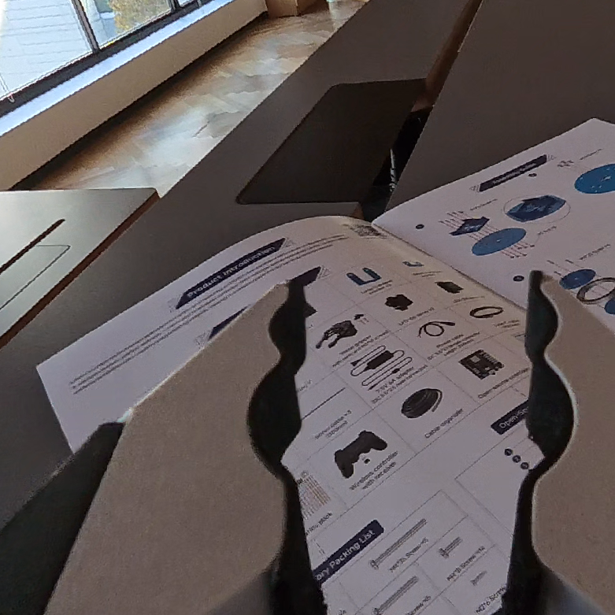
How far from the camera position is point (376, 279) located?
0.316 metres

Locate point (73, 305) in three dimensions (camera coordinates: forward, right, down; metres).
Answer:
(0.398, -0.127, 0.001)

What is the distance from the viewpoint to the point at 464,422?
23.6cm

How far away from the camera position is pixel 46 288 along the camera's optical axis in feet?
4.514

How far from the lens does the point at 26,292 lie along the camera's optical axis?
54.08 inches

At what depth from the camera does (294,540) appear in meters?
0.074

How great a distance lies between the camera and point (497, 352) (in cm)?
25.9

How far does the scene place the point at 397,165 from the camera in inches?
18.85

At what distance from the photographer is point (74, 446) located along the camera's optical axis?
294 millimetres

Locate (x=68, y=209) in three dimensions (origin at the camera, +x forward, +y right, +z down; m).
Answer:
(1.678, -0.540, -0.225)

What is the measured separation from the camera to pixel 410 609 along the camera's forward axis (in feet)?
0.619
